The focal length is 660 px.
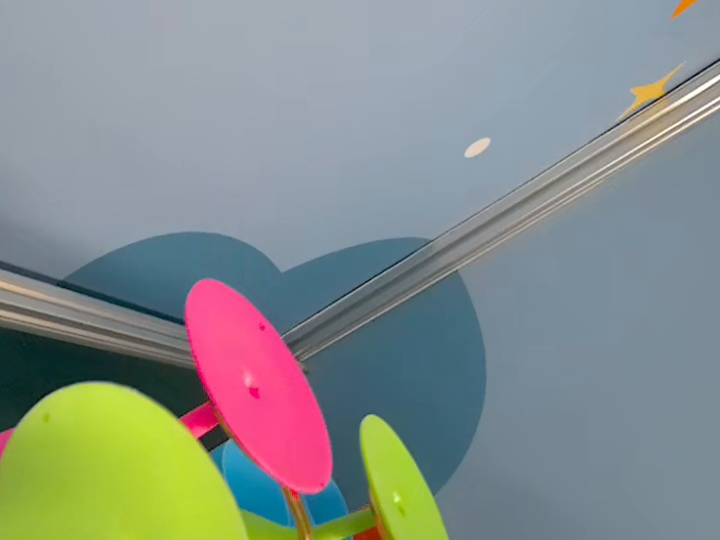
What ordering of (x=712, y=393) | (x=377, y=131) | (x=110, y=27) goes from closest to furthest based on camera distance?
(x=110, y=27) < (x=377, y=131) < (x=712, y=393)

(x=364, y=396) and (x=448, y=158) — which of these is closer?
(x=448, y=158)

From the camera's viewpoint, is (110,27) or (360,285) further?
(360,285)

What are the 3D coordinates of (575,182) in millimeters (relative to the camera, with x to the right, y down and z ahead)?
(214, -80, 859)

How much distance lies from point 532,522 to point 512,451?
75 mm

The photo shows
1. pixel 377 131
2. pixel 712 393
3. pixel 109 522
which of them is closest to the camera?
pixel 109 522

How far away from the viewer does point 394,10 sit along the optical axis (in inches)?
19.84

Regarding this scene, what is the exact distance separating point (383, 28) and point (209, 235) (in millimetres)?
224

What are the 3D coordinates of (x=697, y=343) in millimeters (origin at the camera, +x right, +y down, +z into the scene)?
(315, 78, 809)

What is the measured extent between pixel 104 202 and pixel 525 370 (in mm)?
538

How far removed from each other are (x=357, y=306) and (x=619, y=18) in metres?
0.393

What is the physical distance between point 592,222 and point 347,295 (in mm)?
272

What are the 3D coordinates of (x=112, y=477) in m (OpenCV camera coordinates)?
(-0.050, 0.040, 0.125)

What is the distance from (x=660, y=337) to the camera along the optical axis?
819 millimetres

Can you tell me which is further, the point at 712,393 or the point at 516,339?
the point at 516,339

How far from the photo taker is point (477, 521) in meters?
0.831

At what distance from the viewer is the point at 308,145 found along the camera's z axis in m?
0.587

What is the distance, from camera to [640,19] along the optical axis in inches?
26.72

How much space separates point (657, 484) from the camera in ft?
2.590

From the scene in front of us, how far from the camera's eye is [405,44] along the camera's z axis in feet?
1.782

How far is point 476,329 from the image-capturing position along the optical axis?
87.7 cm

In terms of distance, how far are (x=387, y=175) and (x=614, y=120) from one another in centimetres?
26.8

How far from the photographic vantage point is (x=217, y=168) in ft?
1.787
